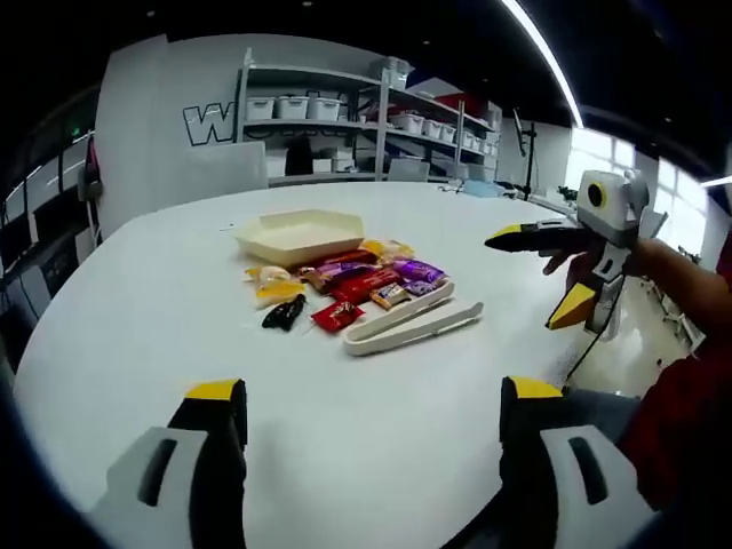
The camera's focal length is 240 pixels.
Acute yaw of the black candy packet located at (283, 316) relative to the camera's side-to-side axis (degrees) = 60°
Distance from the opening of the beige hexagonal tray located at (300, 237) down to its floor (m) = 0.030 m
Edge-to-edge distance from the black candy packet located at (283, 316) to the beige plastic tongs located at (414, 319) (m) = 0.050 m
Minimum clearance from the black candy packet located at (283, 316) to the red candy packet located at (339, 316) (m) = 0.015 m
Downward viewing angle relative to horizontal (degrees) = 28°
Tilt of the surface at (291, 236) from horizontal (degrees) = 3°
